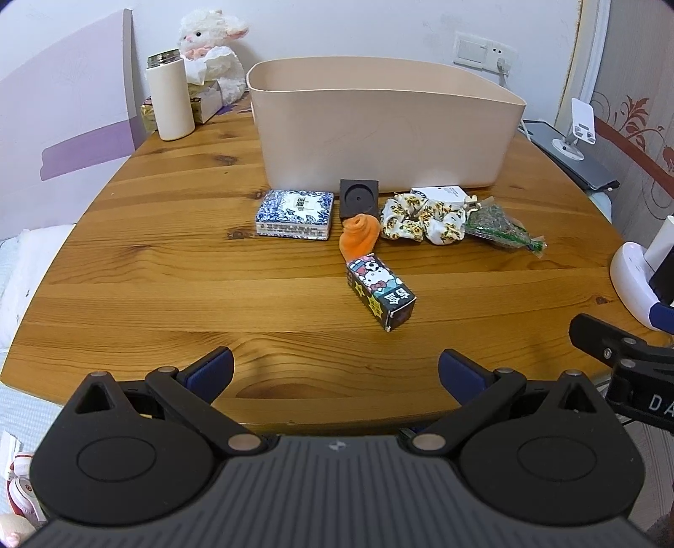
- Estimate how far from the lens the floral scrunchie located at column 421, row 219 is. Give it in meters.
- 0.261 meters
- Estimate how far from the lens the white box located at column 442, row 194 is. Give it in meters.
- 0.296 meters
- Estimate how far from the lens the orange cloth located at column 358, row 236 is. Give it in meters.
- 0.219 meters
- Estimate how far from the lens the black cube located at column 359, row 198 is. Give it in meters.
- 0.256 meters
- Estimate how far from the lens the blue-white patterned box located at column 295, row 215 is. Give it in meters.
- 0.254 meters
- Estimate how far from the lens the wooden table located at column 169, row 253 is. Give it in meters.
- 0.252 meters
